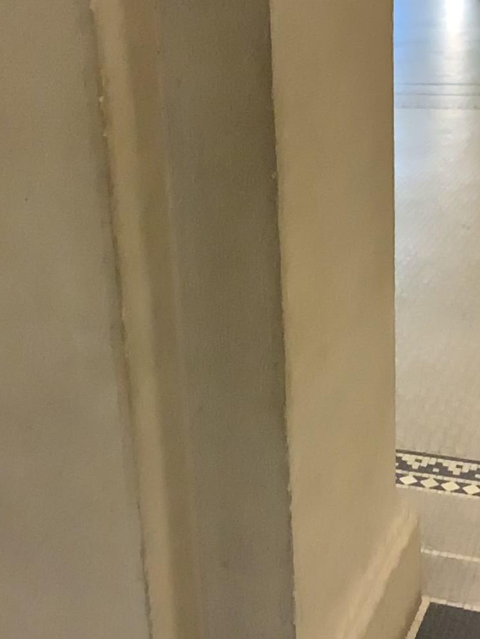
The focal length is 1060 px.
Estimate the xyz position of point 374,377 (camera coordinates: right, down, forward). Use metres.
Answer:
(0.27, 0.12, 2.16)

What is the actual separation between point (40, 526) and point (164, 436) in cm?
25

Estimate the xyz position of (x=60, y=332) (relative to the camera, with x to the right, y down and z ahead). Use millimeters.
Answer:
(-264, 19, 1578)

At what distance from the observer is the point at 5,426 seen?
66.8 inches

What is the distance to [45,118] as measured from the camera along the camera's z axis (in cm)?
146

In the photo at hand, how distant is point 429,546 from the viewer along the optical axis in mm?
2751

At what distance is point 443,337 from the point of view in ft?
13.1

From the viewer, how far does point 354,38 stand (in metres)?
1.87

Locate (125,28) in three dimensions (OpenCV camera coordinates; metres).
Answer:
(-0.17, -0.42, 1.52)

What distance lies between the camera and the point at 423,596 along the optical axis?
2550 millimetres

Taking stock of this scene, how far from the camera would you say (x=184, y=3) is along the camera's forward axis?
150 cm

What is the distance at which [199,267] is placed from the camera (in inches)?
64.6

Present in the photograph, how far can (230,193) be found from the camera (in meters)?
1.60
